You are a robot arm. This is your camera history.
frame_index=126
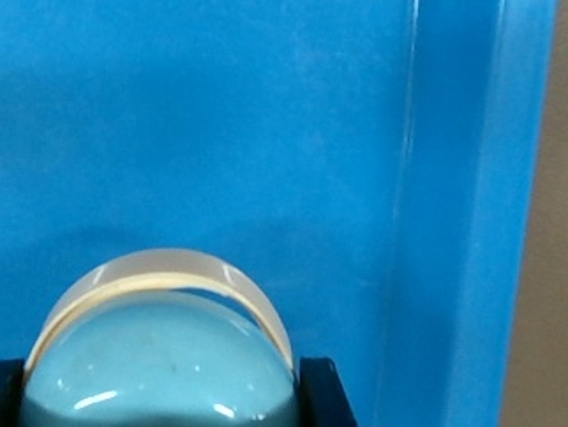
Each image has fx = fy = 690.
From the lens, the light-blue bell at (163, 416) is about 12 centimeters away.
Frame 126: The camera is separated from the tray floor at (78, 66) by 18 centimeters.
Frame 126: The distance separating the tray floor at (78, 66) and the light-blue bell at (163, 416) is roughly 10 centimeters.
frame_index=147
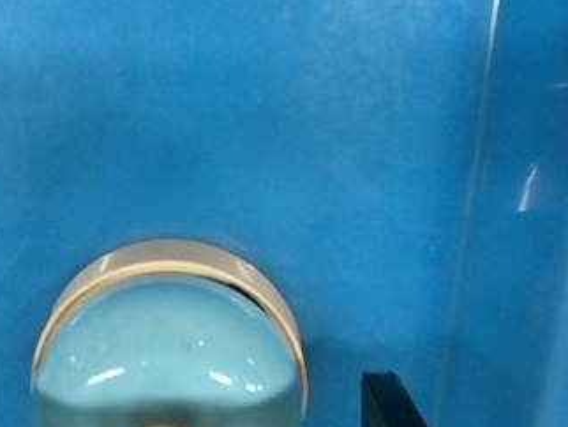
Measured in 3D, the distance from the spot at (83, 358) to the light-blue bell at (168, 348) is 2 centimeters.
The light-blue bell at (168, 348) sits 13 centimeters from the camera.
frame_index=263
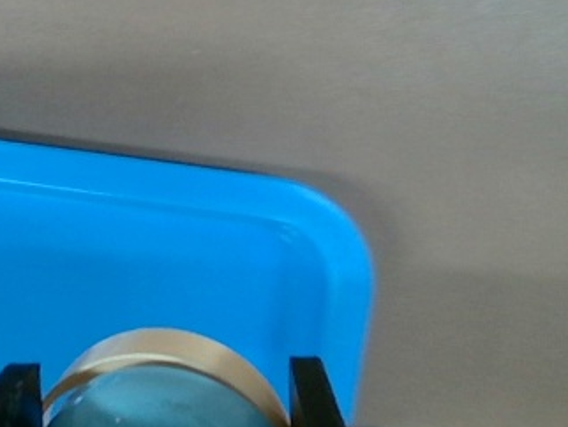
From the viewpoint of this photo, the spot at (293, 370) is 15 centimeters away.
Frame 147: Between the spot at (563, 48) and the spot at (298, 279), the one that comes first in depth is the spot at (563, 48).
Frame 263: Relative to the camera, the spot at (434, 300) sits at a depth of 27 centimeters.
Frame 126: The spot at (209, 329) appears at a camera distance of 13 centimeters.
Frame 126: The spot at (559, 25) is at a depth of 19 centimeters.
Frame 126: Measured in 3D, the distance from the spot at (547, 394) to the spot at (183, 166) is 13 centimeters.
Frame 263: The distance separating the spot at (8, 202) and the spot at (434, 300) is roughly 16 centimeters.
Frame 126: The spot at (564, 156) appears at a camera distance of 20 centimeters.
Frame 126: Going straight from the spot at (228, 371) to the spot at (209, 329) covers 1 centimeter.
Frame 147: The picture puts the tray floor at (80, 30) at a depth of 15 centimeters.
